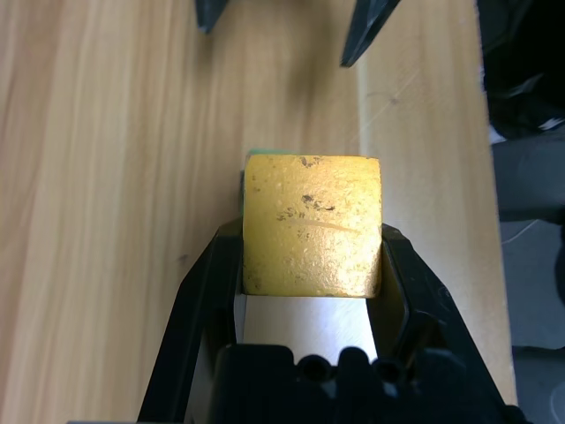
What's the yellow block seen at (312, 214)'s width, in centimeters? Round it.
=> 4
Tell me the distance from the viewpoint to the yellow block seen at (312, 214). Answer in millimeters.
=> 98
